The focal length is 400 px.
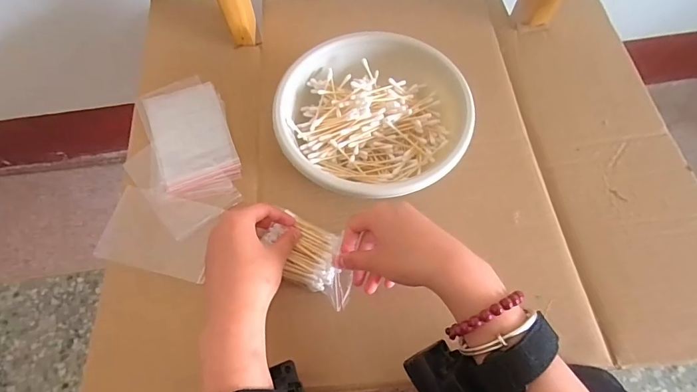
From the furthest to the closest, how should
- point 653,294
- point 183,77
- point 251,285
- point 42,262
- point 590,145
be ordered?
point 42,262
point 183,77
point 590,145
point 653,294
point 251,285

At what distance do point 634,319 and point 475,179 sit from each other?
19.2 centimetres

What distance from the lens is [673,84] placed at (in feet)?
3.45

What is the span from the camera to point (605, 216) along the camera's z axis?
0.41 metres

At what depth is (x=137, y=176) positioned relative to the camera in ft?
1.45

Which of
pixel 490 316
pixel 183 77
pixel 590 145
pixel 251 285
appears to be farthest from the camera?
pixel 183 77

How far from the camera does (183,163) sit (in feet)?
1.46

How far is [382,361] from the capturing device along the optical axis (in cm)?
34.3

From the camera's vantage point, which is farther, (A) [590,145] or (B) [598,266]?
(A) [590,145]

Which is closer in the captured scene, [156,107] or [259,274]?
[259,274]

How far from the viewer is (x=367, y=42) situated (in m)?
0.45

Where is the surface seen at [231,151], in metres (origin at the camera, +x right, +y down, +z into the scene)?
(-0.131, -0.050, 0.454)

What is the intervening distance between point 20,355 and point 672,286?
1051 mm

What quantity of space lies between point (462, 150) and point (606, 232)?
16.7cm

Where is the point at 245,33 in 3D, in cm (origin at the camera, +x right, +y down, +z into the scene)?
(-13.0, -20.5, 50.9)

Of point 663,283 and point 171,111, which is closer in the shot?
point 663,283

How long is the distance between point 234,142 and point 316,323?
0.22 meters

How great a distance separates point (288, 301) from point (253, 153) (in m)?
0.17

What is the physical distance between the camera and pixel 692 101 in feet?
3.35

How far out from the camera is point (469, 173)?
17.79 inches

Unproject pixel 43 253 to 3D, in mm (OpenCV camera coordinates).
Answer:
(-668, 126, 882)

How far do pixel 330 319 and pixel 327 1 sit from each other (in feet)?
1.38

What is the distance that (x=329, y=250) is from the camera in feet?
1.22
